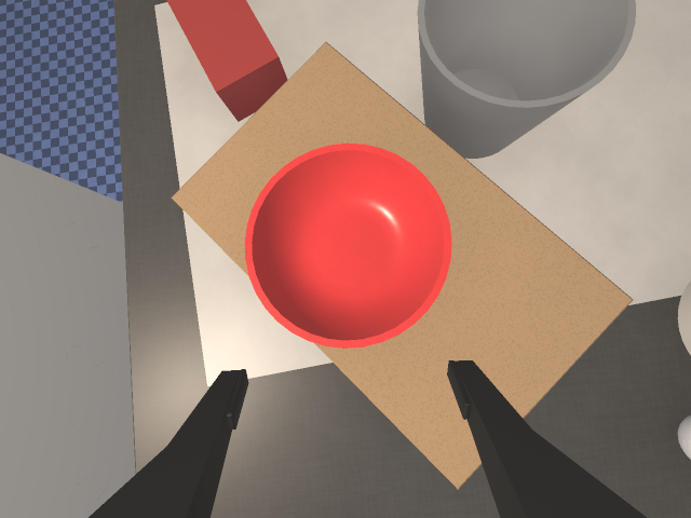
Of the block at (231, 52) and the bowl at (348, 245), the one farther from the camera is the block.
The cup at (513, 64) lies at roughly 229 mm from the camera.
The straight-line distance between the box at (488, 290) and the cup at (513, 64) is 156 mm.
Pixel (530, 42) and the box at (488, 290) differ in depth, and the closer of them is the box at (488, 290).
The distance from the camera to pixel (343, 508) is 223 mm.
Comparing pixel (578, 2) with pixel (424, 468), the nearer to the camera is pixel (578, 2).
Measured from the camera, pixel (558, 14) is 190 mm away.
